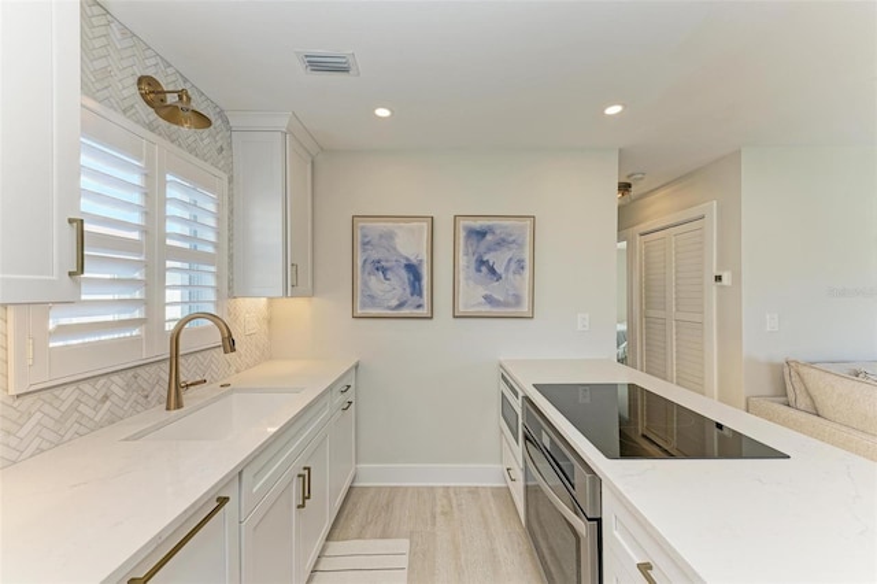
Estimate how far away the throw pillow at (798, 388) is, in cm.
238.9
